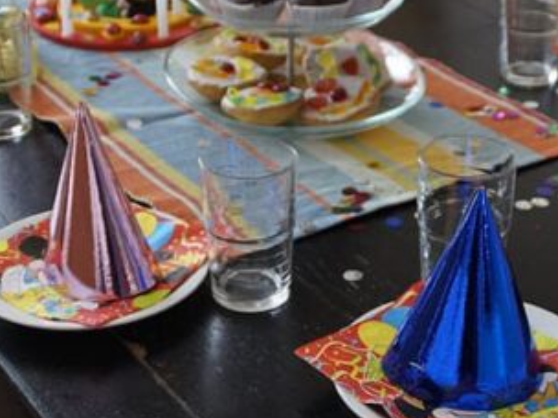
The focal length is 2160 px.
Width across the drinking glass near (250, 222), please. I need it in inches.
Approximately 2.7 in.

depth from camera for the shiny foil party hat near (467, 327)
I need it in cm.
It's roughly 150.1 cm from the lens.

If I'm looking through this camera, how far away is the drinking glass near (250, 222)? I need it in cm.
That's 163.1 cm.

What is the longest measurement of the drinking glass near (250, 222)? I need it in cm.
About 13.2 cm.

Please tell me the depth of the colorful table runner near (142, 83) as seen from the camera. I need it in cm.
I'd say 204.1 cm.

